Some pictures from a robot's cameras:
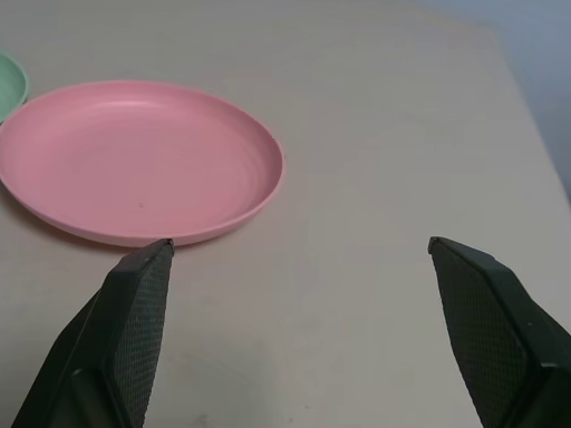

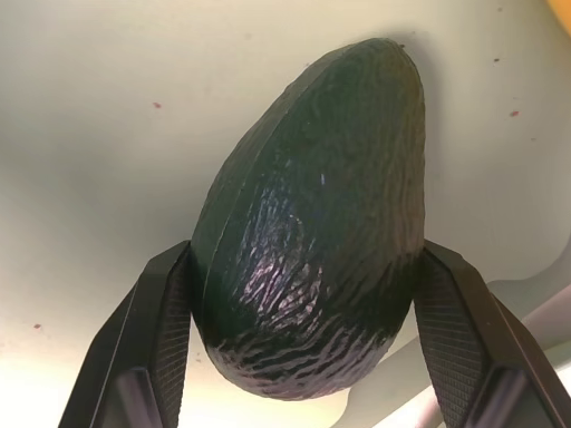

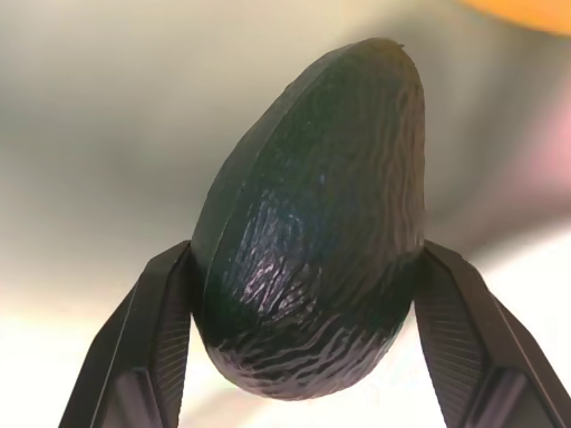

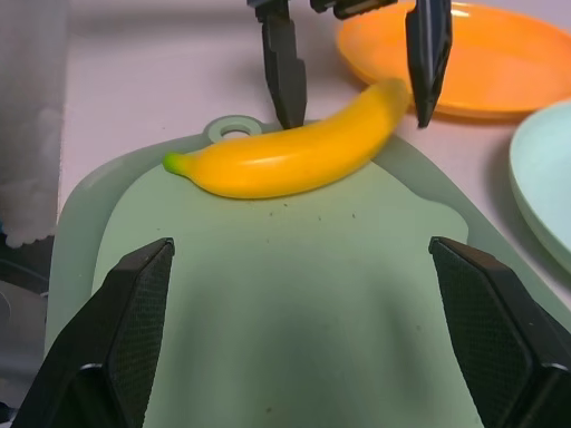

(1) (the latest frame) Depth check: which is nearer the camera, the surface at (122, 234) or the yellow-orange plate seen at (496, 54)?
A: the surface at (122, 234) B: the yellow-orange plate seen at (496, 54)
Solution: A
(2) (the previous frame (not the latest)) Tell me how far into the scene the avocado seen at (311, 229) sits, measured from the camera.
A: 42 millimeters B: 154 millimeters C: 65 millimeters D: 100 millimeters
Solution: D
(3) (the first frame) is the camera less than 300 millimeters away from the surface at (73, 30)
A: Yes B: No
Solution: B
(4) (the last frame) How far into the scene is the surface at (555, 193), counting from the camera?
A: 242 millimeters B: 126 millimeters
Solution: A
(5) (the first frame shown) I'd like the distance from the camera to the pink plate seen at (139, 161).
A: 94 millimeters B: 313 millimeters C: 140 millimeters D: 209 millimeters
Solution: B
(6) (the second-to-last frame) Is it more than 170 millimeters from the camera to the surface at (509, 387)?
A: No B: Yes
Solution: A
